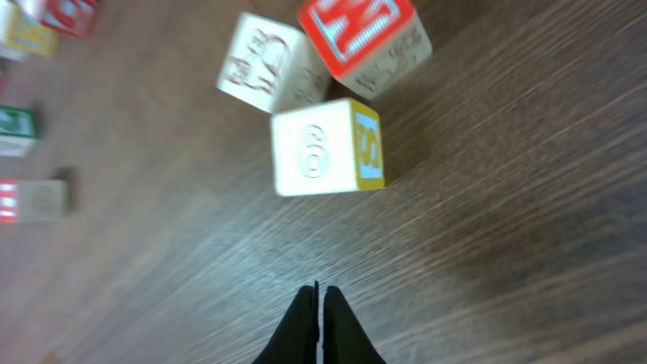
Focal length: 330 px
Q: Before I do anything, I need to know how wide the white cat block at pixel x=275, y=75 is. Use centimetres. Reply in plain English.
A: The white cat block at pixel x=275, y=75 is approximately 4.1 cm in width.
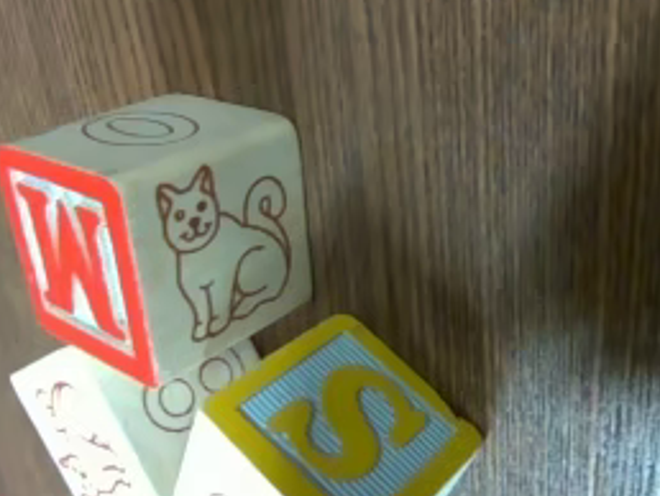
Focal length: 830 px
Q: Before I do anything, I need to know how wide the cat-picture block at pixel x=154, y=193 is. Use centimetres. Reply in plain English.
A: The cat-picture block at pixel x=154, y=193 is approximately 4.1 cm in width.
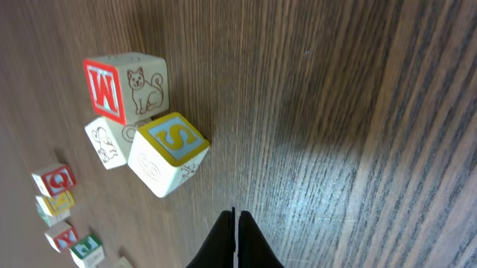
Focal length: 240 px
Q: Before I do anything, I need to know how wide the yellow block at pixel x=169, y=133 is. Use centimetres. Reply in plain English.
A: The yellow block at pixel x=169, y=133 is approximately 2.9 cm in width.
